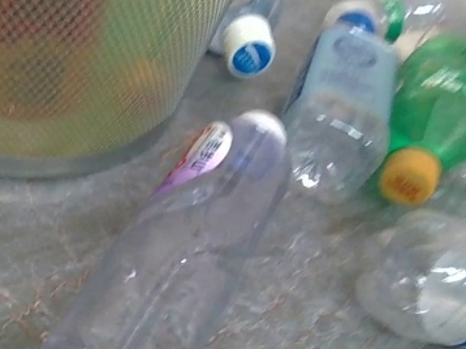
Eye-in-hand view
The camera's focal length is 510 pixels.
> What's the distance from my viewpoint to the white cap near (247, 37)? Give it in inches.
12.2 in.
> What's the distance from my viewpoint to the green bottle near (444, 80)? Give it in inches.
12.5 in.
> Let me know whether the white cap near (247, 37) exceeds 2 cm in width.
Yes.
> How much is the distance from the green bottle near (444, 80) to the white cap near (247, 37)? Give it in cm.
12.7 cm.
